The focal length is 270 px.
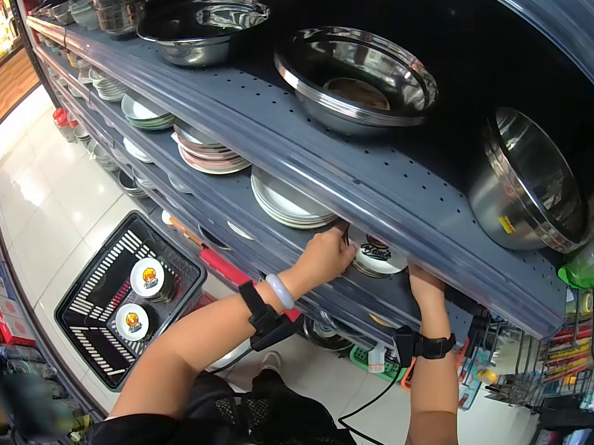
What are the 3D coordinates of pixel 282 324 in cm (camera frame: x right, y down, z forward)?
(-2.1, 14.9, 36.7)

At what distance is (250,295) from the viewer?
34.1 centimetres

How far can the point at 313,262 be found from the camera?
0.37 metres

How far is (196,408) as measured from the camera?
1.257 ft

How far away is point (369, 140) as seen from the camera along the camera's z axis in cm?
28.4

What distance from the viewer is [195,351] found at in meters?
0.28

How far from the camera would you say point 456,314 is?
1.486 ft

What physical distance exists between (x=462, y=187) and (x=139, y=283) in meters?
0.87

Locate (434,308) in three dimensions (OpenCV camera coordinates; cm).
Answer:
(20.6, 13.5, 35.1)

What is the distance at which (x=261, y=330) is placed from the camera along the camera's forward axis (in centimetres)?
34.1

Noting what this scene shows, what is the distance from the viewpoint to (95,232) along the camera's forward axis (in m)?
1.37

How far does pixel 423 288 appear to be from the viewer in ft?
1.20

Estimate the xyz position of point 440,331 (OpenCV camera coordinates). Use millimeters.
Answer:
(218, 175, 344)
